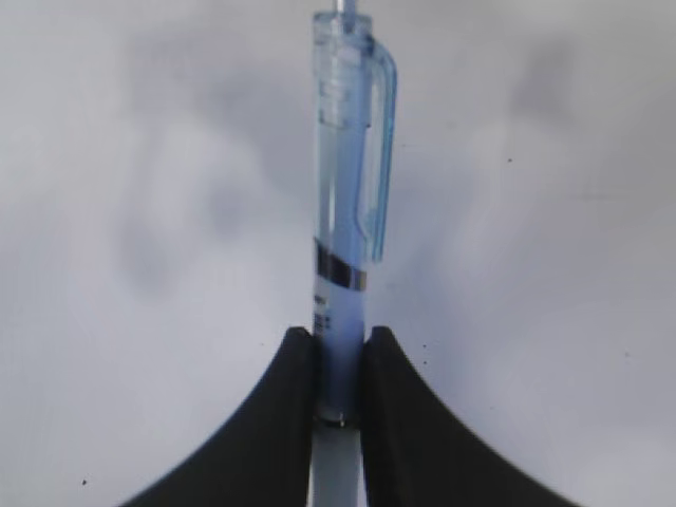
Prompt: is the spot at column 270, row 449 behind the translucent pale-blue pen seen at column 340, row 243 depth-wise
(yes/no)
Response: No.

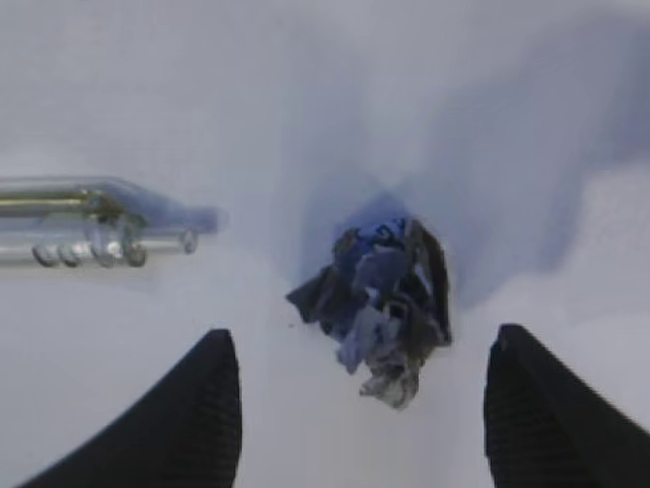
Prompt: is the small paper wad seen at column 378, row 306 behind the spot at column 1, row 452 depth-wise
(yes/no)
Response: No.

